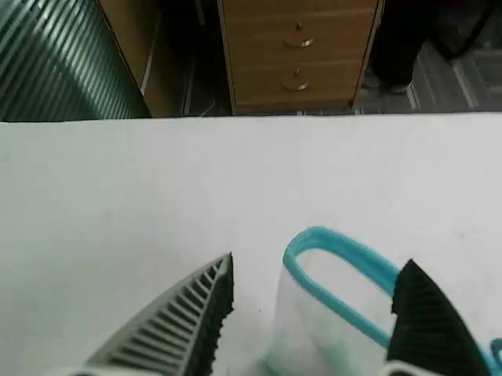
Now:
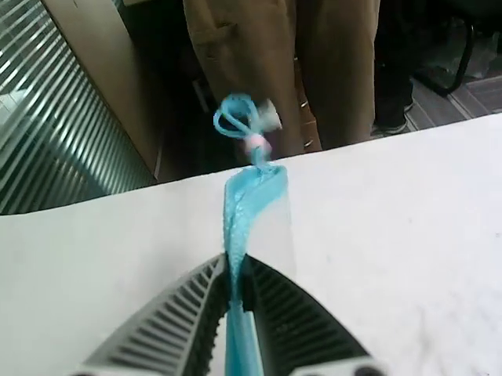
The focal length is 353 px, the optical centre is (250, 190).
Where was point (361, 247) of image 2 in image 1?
[342, 221]
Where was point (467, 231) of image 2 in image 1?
[439, 223]
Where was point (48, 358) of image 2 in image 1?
[32, 273]
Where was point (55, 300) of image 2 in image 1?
[41, 218]
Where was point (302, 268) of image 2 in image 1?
[284, 230]
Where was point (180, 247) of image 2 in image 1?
[170, 188]
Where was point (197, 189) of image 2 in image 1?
[193, 130]
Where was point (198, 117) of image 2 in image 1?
[194, 29]
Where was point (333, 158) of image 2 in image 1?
[333, 125]
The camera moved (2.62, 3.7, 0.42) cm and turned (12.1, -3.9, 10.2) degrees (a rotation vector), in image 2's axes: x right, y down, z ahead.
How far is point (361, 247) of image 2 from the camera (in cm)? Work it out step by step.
Match in image 1: (342, 221)
Lens distortion: small
Corrected for the turn = (342, 221) rotated by (-12.1, 3.9, -10.2) degrees = (383, 279)
Parallax in y = 279 - 247 = 32 px
Pixels from centre = 279 - 190 = 89 px
Depth = (focal length · move down - pixels from centre · move ahead) / parallax = (353 · 3.7 - 89 · 0.42) / 32 = (1306.1 - 37.38) / 32 = 1268.72 / 32 = 39.6 cm
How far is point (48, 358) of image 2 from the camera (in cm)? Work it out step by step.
Match in image 1: (32, 273)
Lens distortion: small
Corrected for the turn = (32, 273) rotated by (-12.1, 3.9, -10.2) degrees = (72, 390)
Parallax in y = 390 - 358 = 32 px
Pixels from centre = 390 - 190 = 200 px
Depth = (focal length · move down - pixels from centre · move ahead) / parallax = (353 · 3.7 - 200 · 0.42) / 32 = (1306.1 - 84) / 32 = 1222.1 / 32 = 38.2 cm
